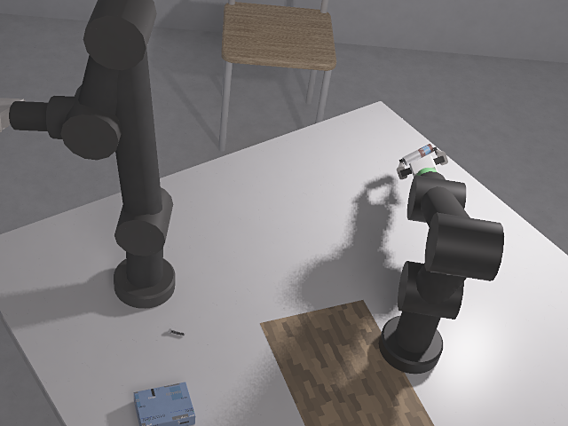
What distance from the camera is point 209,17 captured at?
3974 millimetres

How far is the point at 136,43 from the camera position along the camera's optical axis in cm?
116.3

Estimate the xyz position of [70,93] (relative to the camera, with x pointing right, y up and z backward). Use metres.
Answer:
(-0.923, 0.516, -3.533)

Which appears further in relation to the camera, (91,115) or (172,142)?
(172,142)

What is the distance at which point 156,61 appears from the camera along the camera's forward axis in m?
3.786

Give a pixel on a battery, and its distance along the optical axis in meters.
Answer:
(418, 154), 1.818 meters

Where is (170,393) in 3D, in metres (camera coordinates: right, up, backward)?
(-0.193, -0.308, -1.391)

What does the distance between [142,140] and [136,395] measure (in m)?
0.431

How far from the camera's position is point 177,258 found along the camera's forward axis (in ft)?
5.431

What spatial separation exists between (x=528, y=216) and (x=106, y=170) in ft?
5.547

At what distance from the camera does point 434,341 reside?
60.24 inches

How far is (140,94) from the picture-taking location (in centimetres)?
125.3

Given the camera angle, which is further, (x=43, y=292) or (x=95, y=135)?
(x=43, y=292)

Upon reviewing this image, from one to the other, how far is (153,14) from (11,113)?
28.4 centimetres

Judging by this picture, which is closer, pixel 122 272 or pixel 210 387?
pixel 210 387

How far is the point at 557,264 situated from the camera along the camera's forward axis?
1.770 metres

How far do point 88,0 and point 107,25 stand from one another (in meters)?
2.932

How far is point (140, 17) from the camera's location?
3.833 ft
